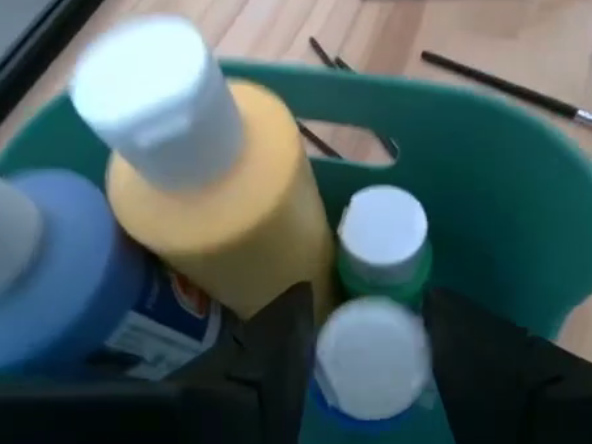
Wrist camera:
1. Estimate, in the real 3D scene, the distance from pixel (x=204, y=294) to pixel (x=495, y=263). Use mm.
About 107 mm, straight-line.
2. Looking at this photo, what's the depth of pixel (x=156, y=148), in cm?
Its depth is about 8.1 cm.
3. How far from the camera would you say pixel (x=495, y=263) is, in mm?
Estimated at 155 mm.
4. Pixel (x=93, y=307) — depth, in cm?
Somewhere near 9.7 cm.
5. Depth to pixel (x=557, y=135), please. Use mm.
Its depth is about 108 mm.
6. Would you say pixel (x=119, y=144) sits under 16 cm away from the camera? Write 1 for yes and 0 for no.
1
